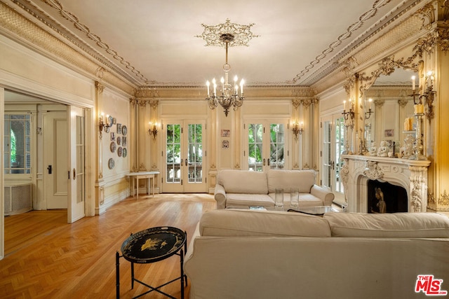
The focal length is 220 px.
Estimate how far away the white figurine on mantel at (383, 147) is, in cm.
342.4
